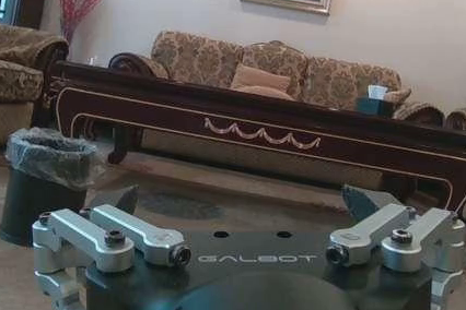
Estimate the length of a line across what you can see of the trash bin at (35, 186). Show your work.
Real size ≈ 20.4 cm
Edge pixels: (8, 184), (85, 192)
Apparent size = √((85 - 8)² + (192 - 184)²) = 77 px
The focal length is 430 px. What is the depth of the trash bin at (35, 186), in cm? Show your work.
Depth = focal length · real size / apparent size = 430 · 20.4 / 77 = 113.9 cm
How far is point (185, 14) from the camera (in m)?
3.905
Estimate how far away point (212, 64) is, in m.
3.559
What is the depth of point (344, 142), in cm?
167.2
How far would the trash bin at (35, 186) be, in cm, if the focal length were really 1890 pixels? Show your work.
Depth = focal length · real size / apparent size = 1890 · 20.4 / 77 = 500.7 cm
